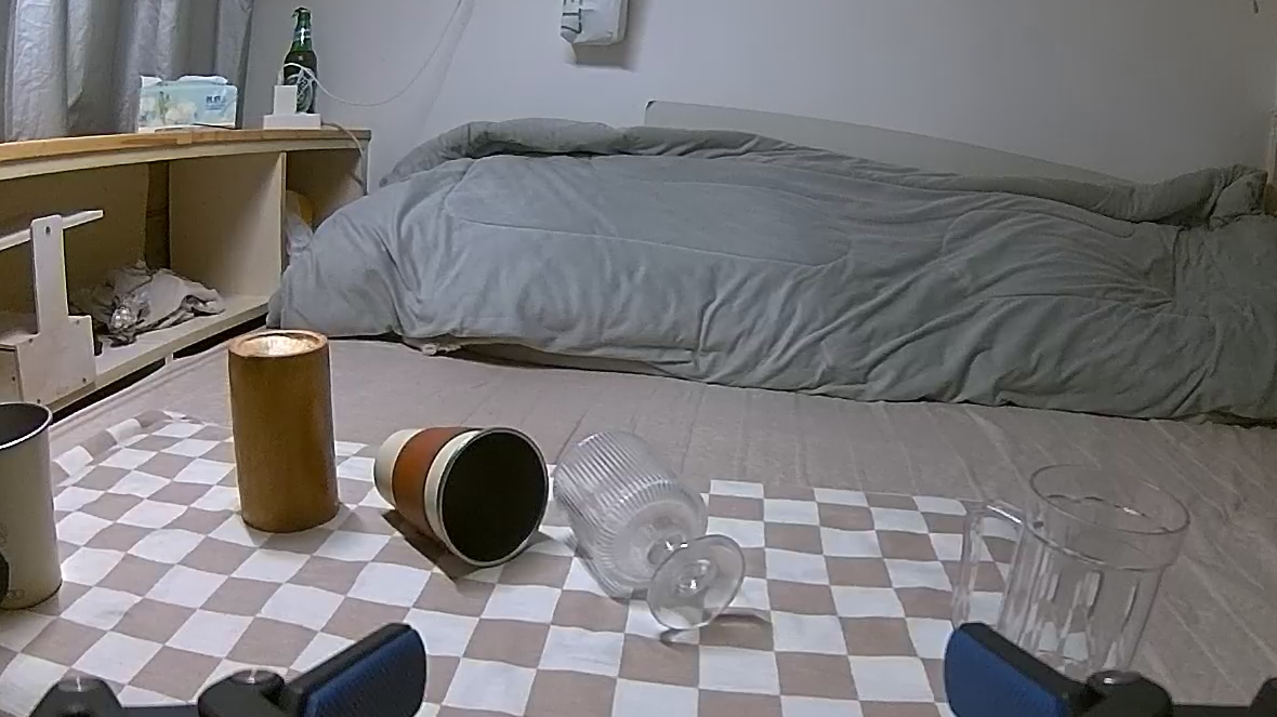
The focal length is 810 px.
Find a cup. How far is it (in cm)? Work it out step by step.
Location: (472, 488)
Edge pixels: (461, 427), (461, 559)
Size in pixels = 559 - 427 = 132 px
True size ~ 7.8 cm
Depth = focal length * true size / size in pixels = 810 * 7.8 / 132 = 47.9 cm
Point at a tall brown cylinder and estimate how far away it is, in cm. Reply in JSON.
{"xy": [280, 370], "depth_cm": 44.7}
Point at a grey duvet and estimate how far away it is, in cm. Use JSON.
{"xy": [688, 253], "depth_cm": 118.0}
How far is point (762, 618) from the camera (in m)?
0.44
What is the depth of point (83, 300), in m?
0.89
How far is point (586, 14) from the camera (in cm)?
130.0
